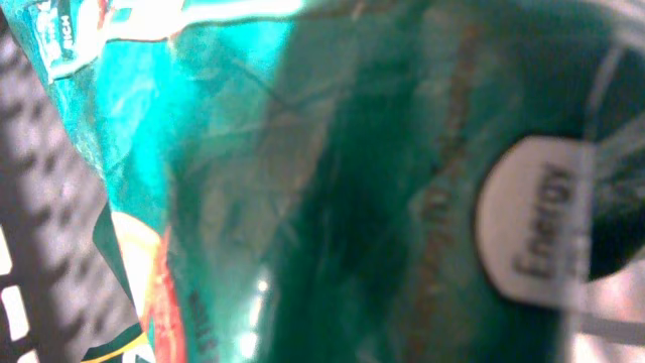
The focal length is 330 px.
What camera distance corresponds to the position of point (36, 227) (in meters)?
0.21

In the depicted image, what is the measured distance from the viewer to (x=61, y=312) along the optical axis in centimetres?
20.5

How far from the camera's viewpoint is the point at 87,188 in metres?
0.22

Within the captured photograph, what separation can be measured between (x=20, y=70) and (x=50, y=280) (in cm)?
14.4

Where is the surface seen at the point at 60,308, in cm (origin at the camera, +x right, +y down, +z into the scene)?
(-16.4, 8.1, 20.5)

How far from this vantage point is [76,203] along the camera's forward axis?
0.716ft

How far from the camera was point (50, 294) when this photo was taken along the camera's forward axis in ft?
0.68

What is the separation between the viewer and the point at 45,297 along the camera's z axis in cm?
20.5

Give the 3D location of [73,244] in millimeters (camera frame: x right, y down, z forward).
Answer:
(-162, 42, 213)

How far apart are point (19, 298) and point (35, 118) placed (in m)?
0.12

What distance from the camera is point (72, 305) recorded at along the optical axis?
0.21 meters

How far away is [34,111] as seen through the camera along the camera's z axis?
0.22m

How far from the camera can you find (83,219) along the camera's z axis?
0.714 ft

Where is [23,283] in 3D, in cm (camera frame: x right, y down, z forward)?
(-18.0, 6.3, 19.8)

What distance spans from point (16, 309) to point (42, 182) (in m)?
0.08
